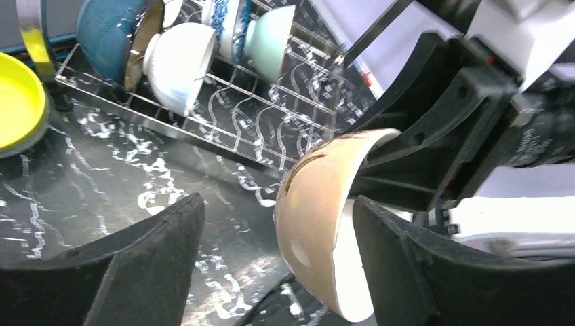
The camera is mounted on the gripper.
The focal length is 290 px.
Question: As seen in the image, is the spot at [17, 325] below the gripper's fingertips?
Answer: Yes

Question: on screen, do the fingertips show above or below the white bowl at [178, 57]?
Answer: Below

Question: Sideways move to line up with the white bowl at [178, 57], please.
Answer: 4.5 in left

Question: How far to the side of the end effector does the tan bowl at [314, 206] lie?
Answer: 0.7 in right

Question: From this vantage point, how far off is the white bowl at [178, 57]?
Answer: Around 13.0 in

